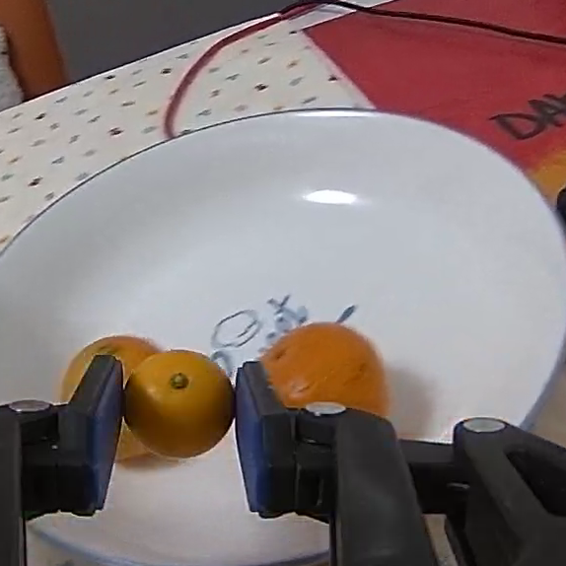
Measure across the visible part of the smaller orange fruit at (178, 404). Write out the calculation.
Actual size ≈ 2.0 cm
Edges: (178, 350), (178, 458)
Size in the image = 458 − 350 = 108 px
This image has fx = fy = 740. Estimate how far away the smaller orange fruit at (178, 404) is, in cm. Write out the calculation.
Distance = focal length × actual size ÷ size in the image = 740 × 2.0 ÷ 108 = 13.7 cm
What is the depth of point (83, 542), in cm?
17.1
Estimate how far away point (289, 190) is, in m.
0.300
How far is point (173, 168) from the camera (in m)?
0.314
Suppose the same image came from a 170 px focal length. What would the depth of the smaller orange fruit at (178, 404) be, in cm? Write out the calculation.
Distance = focal length × actual size ÷ size in the image = 170 × 2.0 ÷ 108 = 3.1 cm
